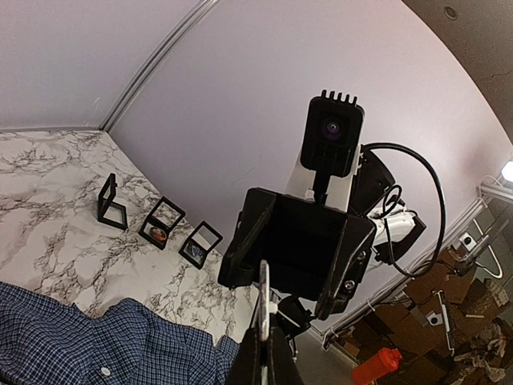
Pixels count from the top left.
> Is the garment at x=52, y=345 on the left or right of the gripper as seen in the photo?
left
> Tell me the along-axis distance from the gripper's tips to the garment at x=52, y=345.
3.9 centimetres
